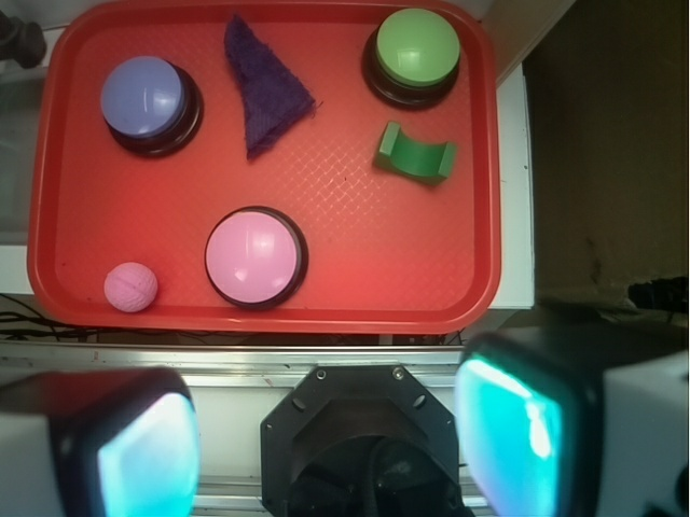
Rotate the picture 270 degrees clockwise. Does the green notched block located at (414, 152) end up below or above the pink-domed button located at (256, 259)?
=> above
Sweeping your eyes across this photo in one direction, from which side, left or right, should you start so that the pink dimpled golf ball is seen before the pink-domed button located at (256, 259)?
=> left
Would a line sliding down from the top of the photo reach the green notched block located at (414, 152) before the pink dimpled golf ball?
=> yes
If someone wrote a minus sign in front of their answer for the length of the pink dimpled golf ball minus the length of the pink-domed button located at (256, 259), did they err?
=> no
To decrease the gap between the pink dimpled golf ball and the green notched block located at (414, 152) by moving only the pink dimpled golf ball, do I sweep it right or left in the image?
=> right
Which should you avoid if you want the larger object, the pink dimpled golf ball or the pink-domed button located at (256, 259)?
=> the pink dimpled golf ball
